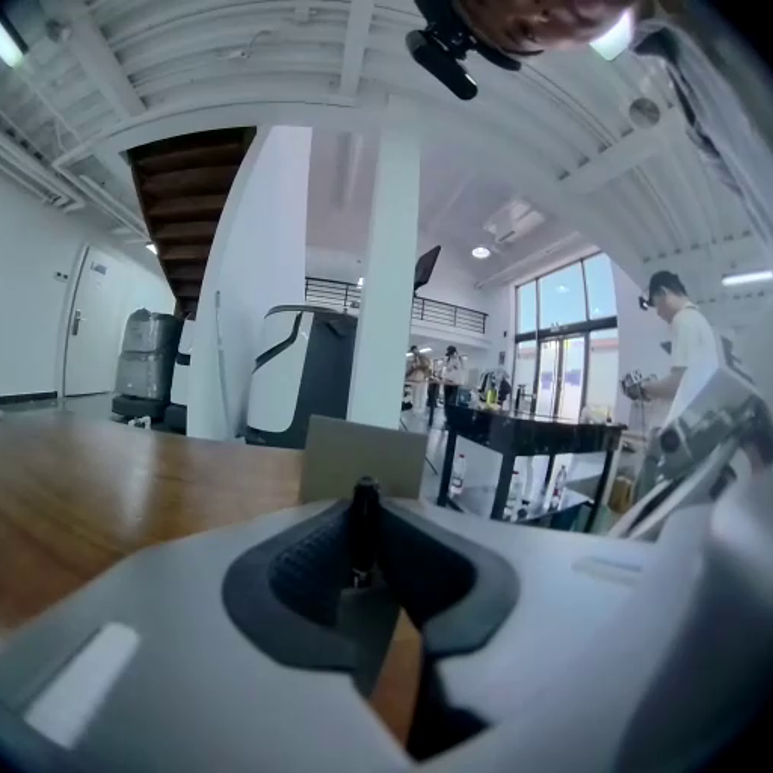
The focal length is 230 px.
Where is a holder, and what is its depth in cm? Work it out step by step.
Pixel: (354, 453)
Opposite edges: (302, 458), (421, 476)
Size in pixels = √((421 − 302)² + (476 − 458)²) = 120 px
Actual size ≈ 7.8 cm
Distance from the camera = focal length × actual size ÷ size in pixels = 230 × 7.8 ÷ 120 = 14.9 cm
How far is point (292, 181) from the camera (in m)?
1.820
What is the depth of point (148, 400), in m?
1.611
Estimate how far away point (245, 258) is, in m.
1.267
